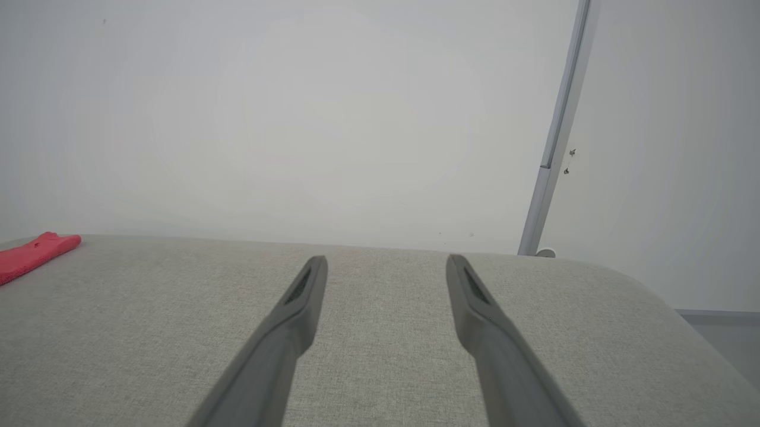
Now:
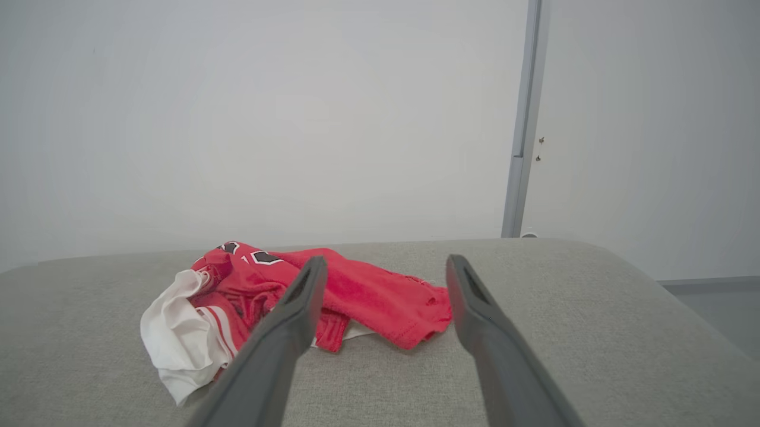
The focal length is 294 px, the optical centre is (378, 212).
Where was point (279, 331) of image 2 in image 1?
on the gripper
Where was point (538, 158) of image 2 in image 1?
[566, 170]
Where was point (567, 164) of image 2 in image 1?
[597, 180]
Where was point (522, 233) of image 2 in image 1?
[540, 248]
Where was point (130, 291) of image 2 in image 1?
[122, 283]
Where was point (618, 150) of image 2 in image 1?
[653, 169]
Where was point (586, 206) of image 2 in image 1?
[611, 226]
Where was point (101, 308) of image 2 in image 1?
[90, 300]
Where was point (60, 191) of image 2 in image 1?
[61, 164]
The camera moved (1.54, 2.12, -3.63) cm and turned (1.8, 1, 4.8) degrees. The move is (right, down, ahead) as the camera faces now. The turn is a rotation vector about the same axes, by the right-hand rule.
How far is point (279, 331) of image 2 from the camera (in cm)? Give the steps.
Match in image 1: it moves with the camera, so can't triangulate
Depth by eye ≈ 7.9 cm
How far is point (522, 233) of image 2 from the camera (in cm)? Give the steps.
Match in image 1: (540, 248)
Lens distortion: small
With the camera's turn undone = (540, 248) rotated by (-1.8, -1, -4.8) degrees = (537, 244)
Parallax in x = 537 − 522 = 15 px
Pixels from centre = 537 − 378 = 159 px
Depth = (focal length × move right − pixels from centre × move ahead) / parallax = (294 × 1.54 − 159 × (-3.63)) / 15 = (452.76 − (-577.17)) / 15 = 1029.93 / 15 = 68.7 cm
